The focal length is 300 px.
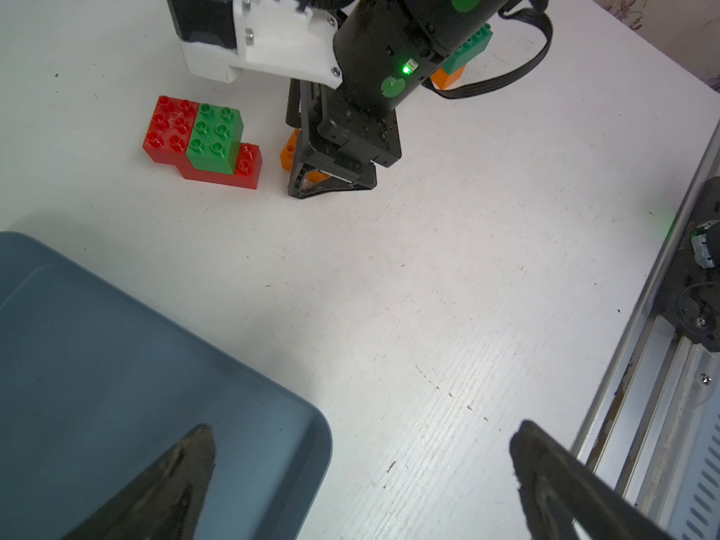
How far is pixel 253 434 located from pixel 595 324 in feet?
1.051

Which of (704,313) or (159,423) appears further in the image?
(704,313)

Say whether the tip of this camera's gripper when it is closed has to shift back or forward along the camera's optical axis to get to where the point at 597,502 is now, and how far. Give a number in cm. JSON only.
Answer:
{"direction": "back", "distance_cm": 3.2}

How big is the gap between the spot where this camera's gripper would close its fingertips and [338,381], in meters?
0.156

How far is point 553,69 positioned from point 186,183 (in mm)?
445

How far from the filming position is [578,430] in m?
0.262

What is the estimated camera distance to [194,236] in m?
0.263

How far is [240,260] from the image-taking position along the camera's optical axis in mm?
262

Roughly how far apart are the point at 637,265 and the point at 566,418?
177 mm

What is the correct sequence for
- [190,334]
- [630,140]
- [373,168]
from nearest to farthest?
[373,168]
[190,334]
[630,140]

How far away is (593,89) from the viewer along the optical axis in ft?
1.228

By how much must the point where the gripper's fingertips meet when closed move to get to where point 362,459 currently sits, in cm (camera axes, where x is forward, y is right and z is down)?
(13.9, 0.0, 8.7)

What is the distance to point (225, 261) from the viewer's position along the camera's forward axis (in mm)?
261

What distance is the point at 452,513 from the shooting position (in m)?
0.233

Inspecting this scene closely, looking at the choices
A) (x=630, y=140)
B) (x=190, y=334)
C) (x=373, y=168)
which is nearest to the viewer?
(x=373, y=168)

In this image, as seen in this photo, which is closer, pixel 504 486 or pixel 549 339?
pixel 504 486

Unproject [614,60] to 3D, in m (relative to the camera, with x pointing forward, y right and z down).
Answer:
(0.394, 0.340, -0.261)

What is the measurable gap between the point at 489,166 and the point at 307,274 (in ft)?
0.728

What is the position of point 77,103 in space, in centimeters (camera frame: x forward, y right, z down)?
(28.3, -26.0, -14.4)

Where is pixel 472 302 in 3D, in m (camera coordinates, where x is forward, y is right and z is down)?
(0.279, 0.105, 0.028)

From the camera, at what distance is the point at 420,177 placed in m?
0.307

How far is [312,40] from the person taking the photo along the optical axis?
17.3 centimetres

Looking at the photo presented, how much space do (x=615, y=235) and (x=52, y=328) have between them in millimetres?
517

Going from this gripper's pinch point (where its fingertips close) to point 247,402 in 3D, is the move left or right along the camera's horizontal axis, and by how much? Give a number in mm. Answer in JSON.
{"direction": "left", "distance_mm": 87}

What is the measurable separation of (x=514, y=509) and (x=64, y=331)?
0.367 m

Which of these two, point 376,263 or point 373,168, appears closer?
point 373,168

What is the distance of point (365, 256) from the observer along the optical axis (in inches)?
10.92
